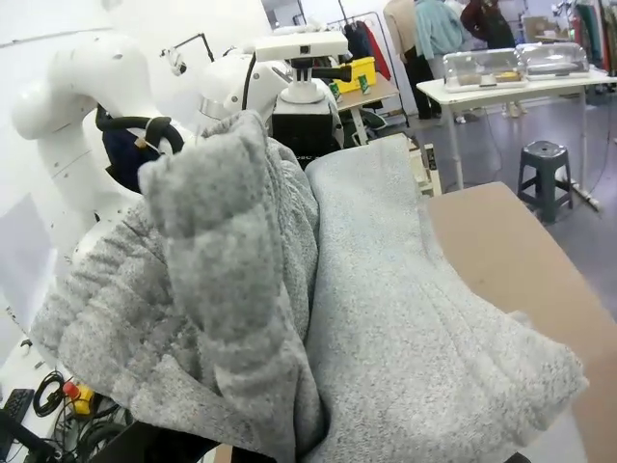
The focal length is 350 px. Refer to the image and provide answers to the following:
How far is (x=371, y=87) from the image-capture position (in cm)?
217.8

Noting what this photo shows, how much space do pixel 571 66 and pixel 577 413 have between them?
1.846 metres

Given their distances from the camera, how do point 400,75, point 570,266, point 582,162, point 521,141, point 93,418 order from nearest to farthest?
point 570,266 < point 93,418 < point 582,162 < point 521,141 < point 400,75

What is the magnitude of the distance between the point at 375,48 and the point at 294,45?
381.9 cm

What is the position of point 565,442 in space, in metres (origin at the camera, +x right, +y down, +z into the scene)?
(0.282, 0.222, 0.259)

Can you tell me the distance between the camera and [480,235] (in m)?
0.610

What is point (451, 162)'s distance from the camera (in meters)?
2.783

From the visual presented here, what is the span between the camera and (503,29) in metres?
2.571

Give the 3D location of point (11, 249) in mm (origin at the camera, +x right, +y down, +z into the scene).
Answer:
(-781, 24, 674)

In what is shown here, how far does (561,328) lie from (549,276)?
10.9 cm

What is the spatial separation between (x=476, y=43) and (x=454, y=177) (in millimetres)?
1729

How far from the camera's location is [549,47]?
132.6 centimetres

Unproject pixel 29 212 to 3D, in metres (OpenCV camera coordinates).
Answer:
(-0.921, -0.091, 0.884)

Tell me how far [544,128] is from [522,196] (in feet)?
4.898

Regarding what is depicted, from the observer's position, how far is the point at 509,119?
10.549 feet

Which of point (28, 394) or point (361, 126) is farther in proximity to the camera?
point (361, 126)

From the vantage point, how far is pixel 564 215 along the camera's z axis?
5.791ft

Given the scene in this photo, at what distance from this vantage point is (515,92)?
4.412ft

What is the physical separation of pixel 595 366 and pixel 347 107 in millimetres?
1892

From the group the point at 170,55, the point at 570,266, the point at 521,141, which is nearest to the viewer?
the point at 570,266

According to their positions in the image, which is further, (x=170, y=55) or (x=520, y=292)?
(x=170, y=55)

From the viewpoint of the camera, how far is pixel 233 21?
301.5 centimetres

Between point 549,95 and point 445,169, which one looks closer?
point 549,95
